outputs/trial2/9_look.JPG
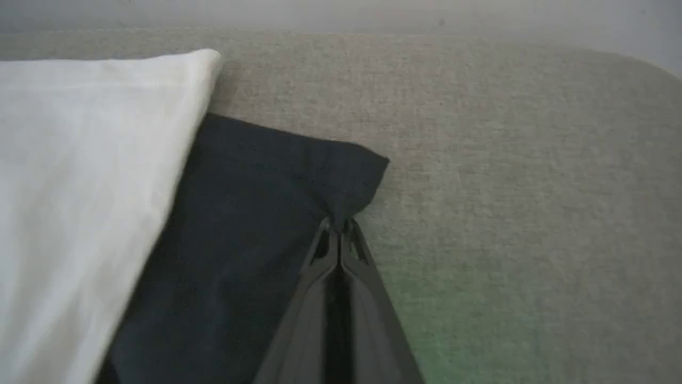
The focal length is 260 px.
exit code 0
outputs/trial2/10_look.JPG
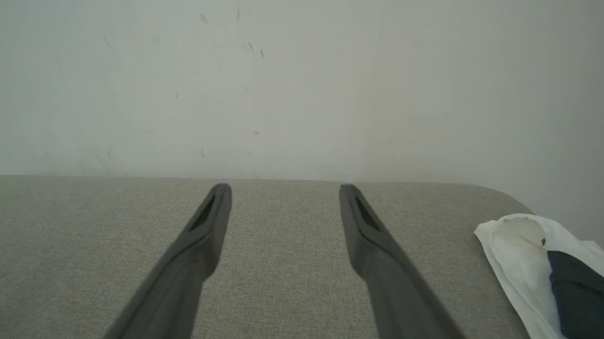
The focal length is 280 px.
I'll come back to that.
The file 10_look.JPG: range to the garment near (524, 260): 10.8 inches.
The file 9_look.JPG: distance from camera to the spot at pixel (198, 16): 9.0 inches.
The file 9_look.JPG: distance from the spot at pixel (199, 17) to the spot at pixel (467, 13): 9.3 inches.
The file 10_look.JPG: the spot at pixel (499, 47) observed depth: 18.2 inches.
